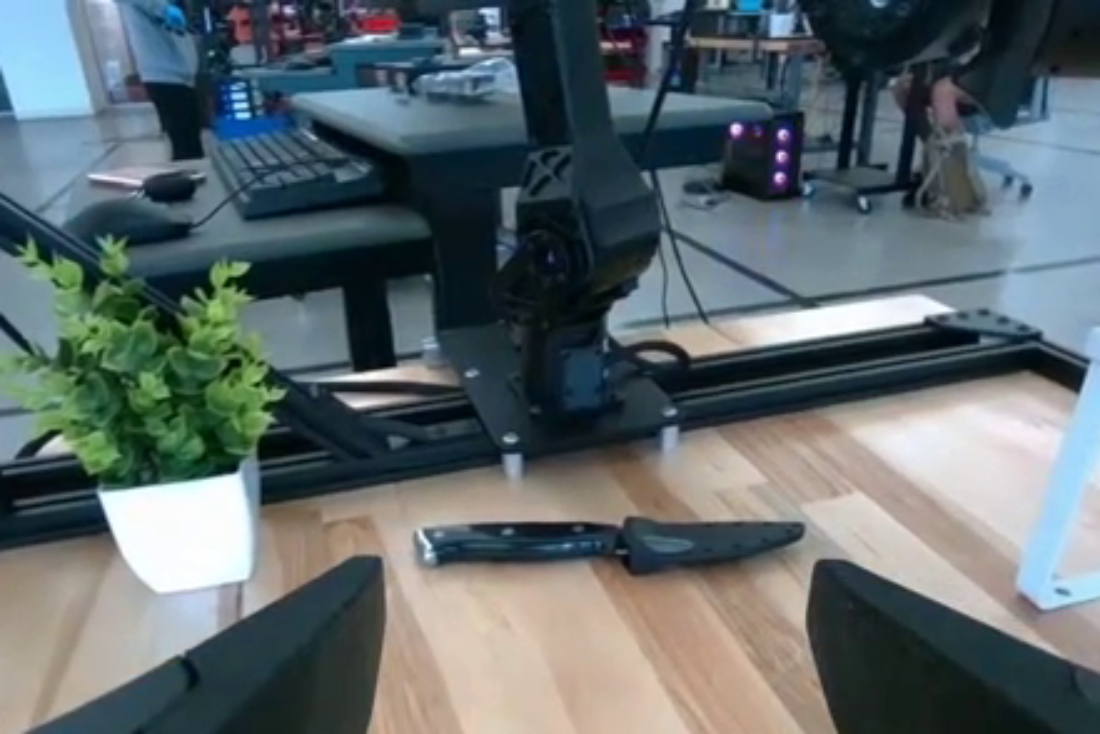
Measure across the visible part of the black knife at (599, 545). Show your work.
Real span ≈ 19.4 cm
Endpoints: (417, 545), (789, 545)
Span in the image = 789 − 417 = 372 px
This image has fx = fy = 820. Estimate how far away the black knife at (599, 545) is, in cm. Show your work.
Depth = focal length × real span ÷ span in the image = 820 × 19.4 ÷ 372 = 42.8 cm
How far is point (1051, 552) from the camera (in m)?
0.367
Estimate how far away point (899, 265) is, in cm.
343.1
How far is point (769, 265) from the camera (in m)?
3.503
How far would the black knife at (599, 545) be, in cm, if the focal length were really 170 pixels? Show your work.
Depth = focal length × real span ÷ span in the image = 170 × 19.4 ÷ 372 = 8.9 cm
